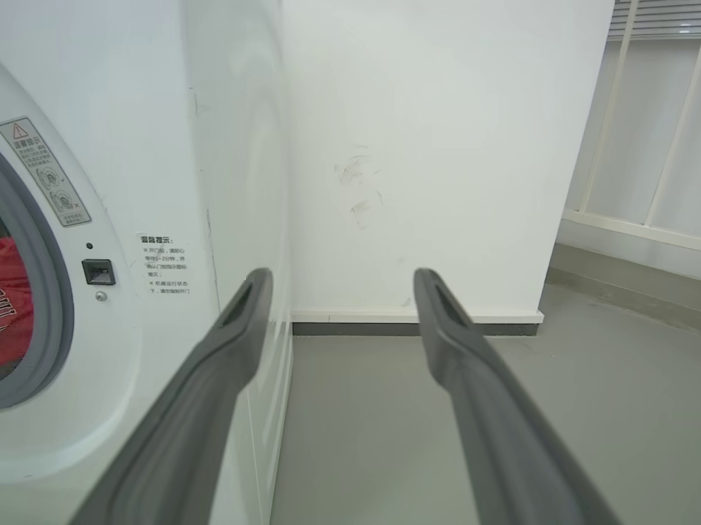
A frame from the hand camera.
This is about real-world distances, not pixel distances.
How far is pixel (615, 74) located from pixel (296, 243)? 48 inches
Point to a washing machine. (164, 146)
Can the camera see the white wall right now? Reply YES or NO. YES
